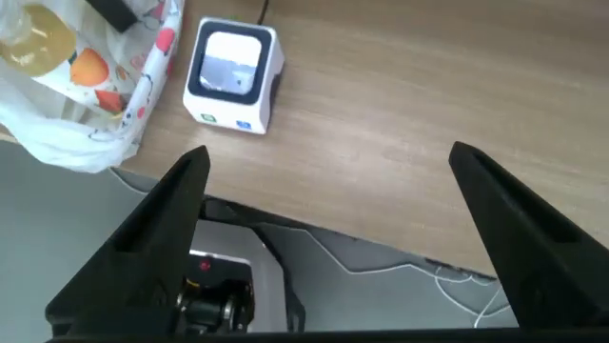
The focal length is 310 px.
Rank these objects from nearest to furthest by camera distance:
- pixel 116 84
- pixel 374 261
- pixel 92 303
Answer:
pixel 92 303
pixel 116 84
pixel 374 261

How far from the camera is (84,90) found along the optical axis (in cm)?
34.3

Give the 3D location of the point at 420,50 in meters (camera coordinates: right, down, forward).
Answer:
(0.159, -0.166, 0.421)

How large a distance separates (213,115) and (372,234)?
23.9 centimetres

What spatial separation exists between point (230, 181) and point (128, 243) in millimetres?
313

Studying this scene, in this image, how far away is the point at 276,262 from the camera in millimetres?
1031

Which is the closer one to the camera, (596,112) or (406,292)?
(596,112)

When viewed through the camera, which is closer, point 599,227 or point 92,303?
point 92,303

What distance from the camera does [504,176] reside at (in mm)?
99

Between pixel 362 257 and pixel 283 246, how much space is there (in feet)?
0.962

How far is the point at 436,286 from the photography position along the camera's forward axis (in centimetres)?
114.3

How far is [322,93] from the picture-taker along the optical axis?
1.351ft

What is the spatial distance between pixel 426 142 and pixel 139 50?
15.99 inches

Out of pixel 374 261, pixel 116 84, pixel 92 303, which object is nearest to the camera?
pixel 92 303

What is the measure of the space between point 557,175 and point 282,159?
0.347 meters

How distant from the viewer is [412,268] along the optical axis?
115.3 cm

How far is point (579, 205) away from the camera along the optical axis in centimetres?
38.2

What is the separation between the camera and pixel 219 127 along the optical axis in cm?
40.5

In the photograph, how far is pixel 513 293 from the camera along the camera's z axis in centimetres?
8.8

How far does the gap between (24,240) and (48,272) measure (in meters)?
0.158

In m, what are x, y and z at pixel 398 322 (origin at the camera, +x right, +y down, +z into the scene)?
(0.344, 0.548, 1.122)

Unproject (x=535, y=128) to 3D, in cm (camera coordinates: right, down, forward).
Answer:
(30.0, -5.6, 39.8)
